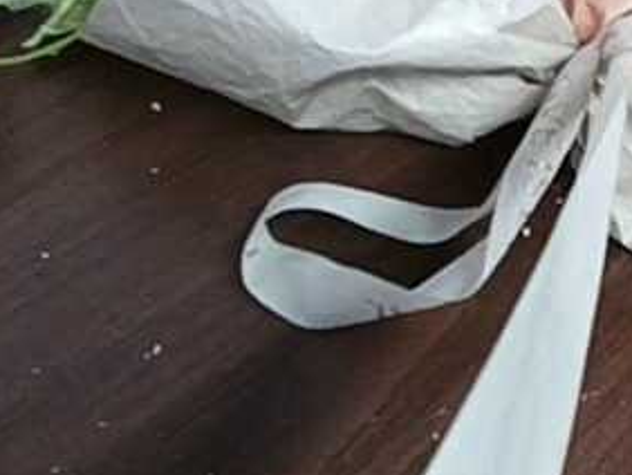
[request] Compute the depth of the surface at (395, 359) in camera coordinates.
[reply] 0.223 m
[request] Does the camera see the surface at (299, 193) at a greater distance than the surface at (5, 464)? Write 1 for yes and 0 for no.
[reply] 1
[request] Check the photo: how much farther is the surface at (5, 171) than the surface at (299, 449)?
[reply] 0.073 m
